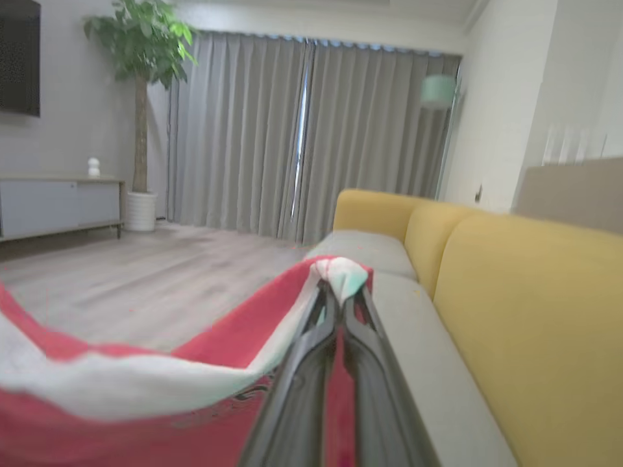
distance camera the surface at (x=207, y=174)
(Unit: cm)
~371.8 centimetres.

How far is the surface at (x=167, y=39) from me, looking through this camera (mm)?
~2836 millimetres.

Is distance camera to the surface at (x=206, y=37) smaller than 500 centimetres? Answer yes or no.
Yes.

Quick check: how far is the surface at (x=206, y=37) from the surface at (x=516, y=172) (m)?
~3.405 metres.

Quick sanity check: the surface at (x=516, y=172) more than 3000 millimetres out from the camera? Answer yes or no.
No.

